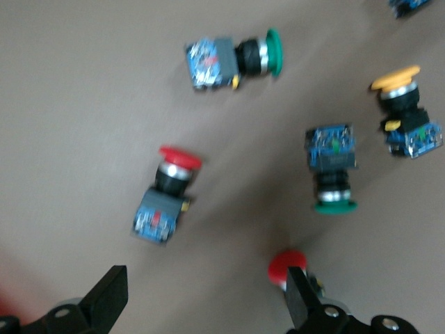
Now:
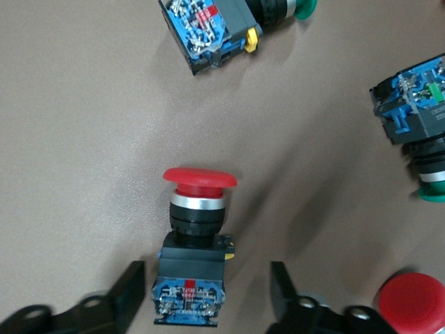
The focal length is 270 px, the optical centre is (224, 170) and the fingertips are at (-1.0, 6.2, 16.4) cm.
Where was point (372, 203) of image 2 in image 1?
[286, 203]
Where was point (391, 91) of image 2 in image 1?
[315, 136]
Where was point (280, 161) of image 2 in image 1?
[235, 160]
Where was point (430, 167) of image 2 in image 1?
[323, 191]
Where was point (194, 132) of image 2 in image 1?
[185, 126]
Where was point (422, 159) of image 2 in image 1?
[320, 186]
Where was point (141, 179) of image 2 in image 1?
[144, 147]
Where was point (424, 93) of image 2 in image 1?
[328, 145]
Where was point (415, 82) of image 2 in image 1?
[325, 137]
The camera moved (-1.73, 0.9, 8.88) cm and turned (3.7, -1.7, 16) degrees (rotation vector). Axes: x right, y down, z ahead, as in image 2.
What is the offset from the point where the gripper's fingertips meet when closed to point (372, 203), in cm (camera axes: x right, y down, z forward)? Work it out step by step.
In image 1: (286, 203)
Lens distortion: small
With the camera's turn undone = (286, 203) rotated by (-3.7, 1.7, -16) degrees = (304, 201)
Shift in x = 304 − 372 = -68 px
Pixels from centre = 304 − 224 = 80 px
Depth = (focal length × move right − pixels from centre × move ahead) ÷ shift = (270 × (-1.73) − 80 × 8.88) ÷ (-68) = (-467.1 − 710.4) ÷ (-68) = -1177.5 ÷ (-68) = 17.3 cm
Right of the camera = (x − centre x) × depth ÷ focal length = (372 − 224) × 17.3 ÷ 270 = 9.5 cm
Down from the camera = (y − centre y) × depth ÷ focal length = (203 − 170) × 17.3 ÷ 270 = 2.1 cm
Offset = (right, down, depth) − fingertips = (9.5, 2.1, 17.3) − (-1.0, 6.2, 16.4) = (10.5, -4.1, 0.9) cm
Would the fingertips close on that exact spot? no
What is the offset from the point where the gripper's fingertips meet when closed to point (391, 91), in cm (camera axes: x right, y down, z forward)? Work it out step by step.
In image 1: (315, 136)
Lens distortion: small
With the camera's turn undone = (315, 136) rotated by (-3.7, 1.7, -16) degrees = (312, 128)
Shift in x = 312 − 391 = -79 px
Pixels from centre = 312 − 224 = 88 px
Depth = (focal length × move right − pixels from centre × move ahead) ÷ shift = (270 × (-1.73) − 88 × 8.88) ÷ (-79) = (-467.1 − 781.44) ÷ (-79) = -1248.54 ÷ (-79) = 15.8 cm
Right of the camera = (x − centre x) × depth ÷ focal length = (391 − 224) × 15.8 ÷ 270 = 9.8 cm
Down from the camera = (y − centre y) × depth ÷ focal length = (91 − 170) × 15.8 ÷ 270 = -4.6 cm
Offset = (right, down, depth) − fingertips = (9.8, -4.6, 15.8) − (-1.0, 6.2, 16.4) = (10.8, -10.8, -0.6) cm
Would the fingertips close on that exact spot? no
